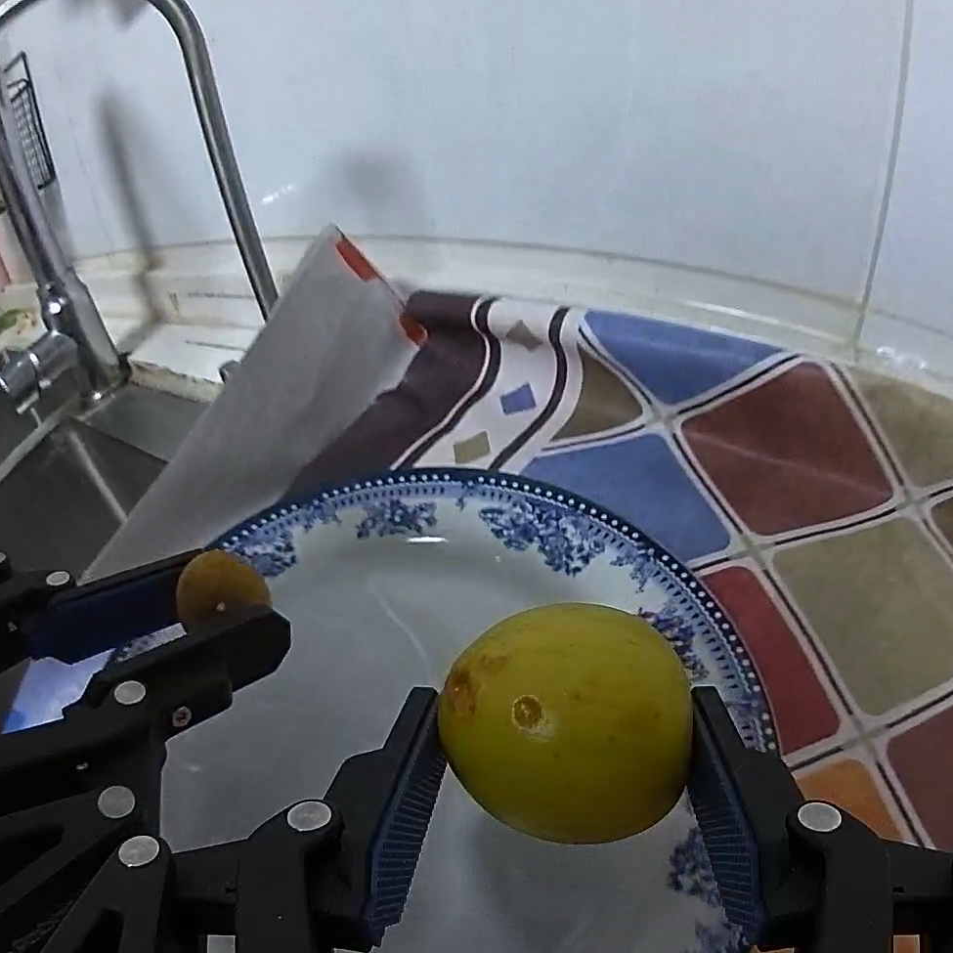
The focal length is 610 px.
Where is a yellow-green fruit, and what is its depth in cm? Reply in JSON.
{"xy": [567, 706], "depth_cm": 9.8}
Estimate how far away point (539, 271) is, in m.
0.258
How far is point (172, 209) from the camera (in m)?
0.323
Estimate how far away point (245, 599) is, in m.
0.140
